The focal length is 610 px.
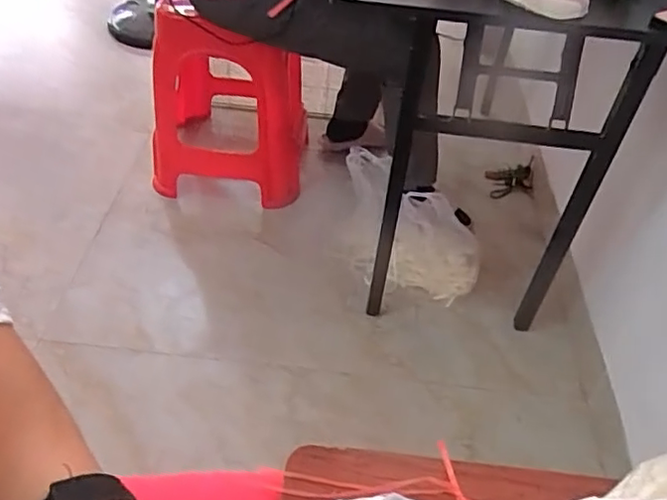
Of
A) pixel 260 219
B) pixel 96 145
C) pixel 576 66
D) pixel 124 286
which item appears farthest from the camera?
pixel 96 145

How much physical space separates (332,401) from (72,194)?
0.98 m

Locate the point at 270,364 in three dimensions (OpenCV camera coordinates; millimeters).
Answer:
(-132, 239, 1265)

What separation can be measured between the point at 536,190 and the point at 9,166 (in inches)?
61.64

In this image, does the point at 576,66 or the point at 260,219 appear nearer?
the point at 576,66

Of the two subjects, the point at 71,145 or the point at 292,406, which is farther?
the point at 71,145

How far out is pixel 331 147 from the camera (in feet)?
6.01

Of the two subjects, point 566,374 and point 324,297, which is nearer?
point 566,374

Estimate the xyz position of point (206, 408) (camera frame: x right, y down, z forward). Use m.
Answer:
(-0.251, 0.315, 1.202)

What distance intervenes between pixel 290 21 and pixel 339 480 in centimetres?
103.5

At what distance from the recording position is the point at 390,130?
5.826ft

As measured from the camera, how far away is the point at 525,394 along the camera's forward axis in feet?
4.18

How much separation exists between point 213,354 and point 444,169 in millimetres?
980

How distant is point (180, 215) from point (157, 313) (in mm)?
326

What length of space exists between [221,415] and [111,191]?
0.81 metres

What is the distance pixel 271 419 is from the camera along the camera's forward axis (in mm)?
1174

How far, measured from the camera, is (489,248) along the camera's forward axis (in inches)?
64.57

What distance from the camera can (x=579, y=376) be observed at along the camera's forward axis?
1273 millimetres

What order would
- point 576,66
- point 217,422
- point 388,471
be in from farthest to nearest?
point 217,422
point 576,66
point 388,471

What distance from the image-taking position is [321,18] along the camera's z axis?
1294 millimetres

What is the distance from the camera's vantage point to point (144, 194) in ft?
5.46

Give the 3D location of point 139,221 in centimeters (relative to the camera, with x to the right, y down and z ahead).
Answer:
(-50.7, -7.4, 158.1)

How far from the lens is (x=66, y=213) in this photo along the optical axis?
1654 millimetres
